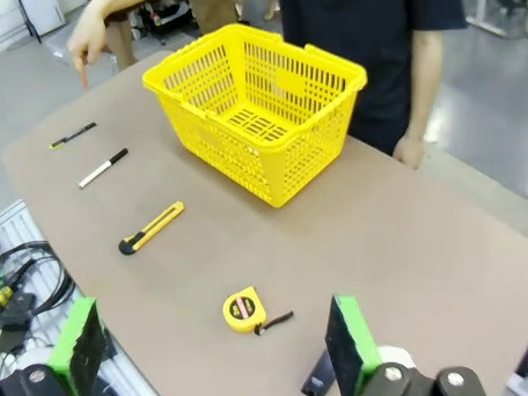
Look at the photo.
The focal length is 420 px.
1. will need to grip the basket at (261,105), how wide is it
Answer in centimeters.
Roughly 36.8 centimeters
